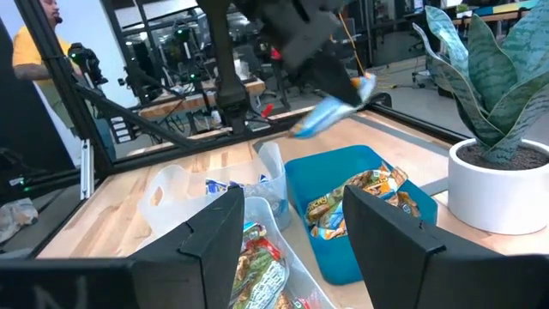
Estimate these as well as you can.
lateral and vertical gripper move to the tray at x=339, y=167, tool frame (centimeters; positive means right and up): 8.8, -11.0
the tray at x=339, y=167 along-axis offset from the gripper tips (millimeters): 289
